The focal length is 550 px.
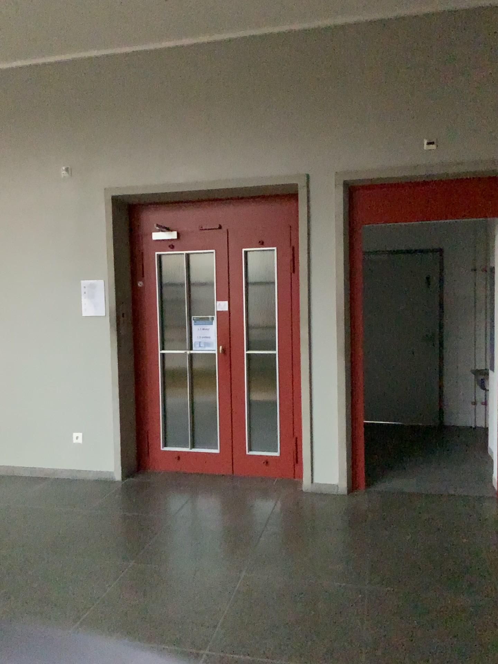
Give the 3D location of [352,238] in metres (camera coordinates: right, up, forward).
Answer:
(0.80, 0.66, 4.20)

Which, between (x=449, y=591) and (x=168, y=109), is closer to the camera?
(x=449, y=591)

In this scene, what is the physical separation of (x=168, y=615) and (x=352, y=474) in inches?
79.8

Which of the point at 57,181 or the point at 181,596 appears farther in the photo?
the point at 57,181

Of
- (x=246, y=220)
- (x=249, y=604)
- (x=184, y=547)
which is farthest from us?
(x=246, y=220)

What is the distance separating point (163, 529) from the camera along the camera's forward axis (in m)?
3.62

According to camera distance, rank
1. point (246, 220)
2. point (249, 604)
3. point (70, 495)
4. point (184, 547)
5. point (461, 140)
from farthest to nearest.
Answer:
1. point (246, 220)
2. point (70, 495)
3. point (461, 140)
4. point (184, 547)
5. point (249, 604)

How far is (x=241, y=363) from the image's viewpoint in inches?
185

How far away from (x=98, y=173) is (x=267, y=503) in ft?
9.81

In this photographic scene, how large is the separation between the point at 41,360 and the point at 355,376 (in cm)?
271

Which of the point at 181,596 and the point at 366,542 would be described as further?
the point at 366,542

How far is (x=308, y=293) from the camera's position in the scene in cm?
433

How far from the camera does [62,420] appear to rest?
4805 mm

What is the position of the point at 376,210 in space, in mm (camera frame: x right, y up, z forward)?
(976, 873, 4188)

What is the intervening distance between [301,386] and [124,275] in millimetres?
1817

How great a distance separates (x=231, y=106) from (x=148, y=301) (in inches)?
69.5

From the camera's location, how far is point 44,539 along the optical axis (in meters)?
3.49

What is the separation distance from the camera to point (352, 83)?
4098mm

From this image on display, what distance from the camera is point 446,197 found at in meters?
4.07

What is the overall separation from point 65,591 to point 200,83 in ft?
12.1

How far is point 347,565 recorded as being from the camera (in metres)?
3.10

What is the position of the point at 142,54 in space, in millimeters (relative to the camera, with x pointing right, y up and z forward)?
(-858, 2201, 4480)

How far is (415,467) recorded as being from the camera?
4750 millimetres
